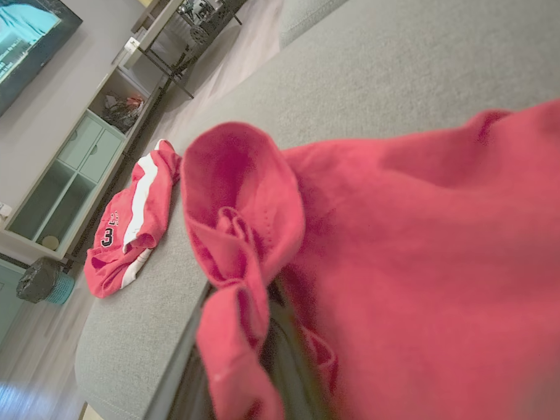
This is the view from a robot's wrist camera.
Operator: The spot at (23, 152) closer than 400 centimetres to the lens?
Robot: yes
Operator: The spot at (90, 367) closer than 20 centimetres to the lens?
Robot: no
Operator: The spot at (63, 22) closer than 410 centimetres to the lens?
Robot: yes
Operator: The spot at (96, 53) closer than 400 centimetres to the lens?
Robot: yes
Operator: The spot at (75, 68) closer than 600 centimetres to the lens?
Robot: yes
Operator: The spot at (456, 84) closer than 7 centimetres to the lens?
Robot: no
